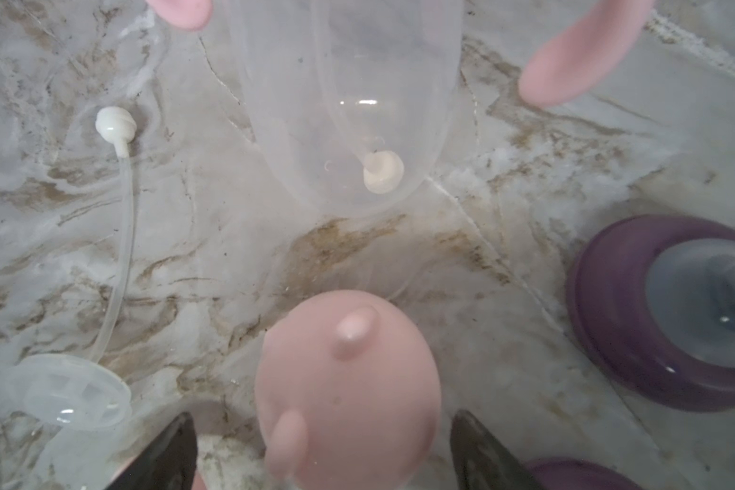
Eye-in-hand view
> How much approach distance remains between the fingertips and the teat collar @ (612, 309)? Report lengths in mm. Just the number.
32
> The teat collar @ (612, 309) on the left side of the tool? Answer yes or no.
no
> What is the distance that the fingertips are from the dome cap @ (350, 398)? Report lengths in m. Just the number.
0.014
